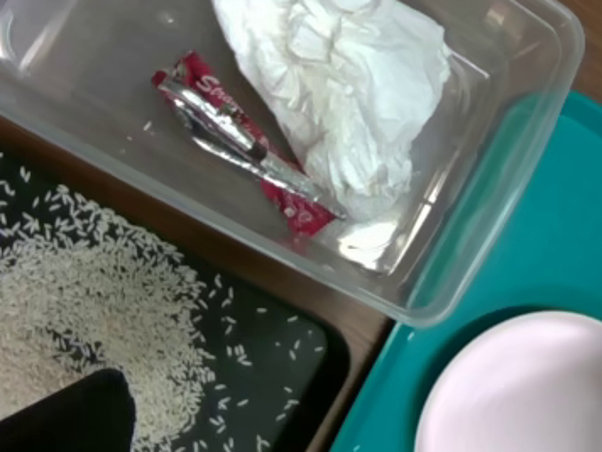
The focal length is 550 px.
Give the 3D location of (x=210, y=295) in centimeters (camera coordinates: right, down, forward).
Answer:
(-5.5, 4.3, 36.2)

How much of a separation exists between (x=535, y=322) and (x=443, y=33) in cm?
20.6

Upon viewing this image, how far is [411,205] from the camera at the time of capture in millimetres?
367

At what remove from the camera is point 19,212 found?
0.357m

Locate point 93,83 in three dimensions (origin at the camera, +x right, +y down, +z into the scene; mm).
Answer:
(-123, -86, 355)

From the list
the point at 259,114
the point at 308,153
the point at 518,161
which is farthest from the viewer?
the point at 259,114

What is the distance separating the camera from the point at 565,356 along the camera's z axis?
368 mm

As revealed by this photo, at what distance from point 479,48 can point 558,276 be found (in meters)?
0.170

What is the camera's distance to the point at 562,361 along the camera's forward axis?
36.8 centimetres

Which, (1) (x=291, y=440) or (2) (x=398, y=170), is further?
(1) (x=291, y=440)

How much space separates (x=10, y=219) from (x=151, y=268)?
84 mm

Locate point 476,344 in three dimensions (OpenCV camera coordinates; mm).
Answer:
(118, 81, 361)

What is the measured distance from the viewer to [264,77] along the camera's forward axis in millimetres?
323

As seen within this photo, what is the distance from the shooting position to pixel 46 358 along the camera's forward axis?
0.360m

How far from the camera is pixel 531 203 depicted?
368 millimetres

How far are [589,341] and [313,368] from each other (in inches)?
7.76

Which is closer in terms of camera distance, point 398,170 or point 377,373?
point 398,170

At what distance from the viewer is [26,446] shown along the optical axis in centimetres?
7.7

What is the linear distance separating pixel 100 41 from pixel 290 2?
4.74 inches

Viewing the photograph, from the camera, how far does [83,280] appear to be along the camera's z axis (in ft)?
1.179

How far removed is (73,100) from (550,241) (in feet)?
1.062

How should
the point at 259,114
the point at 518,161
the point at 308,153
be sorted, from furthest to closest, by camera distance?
1. the point at 259,114
2. the point at 308,153
3. the point at 518,161

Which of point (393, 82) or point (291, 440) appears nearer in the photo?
point (393, 82)
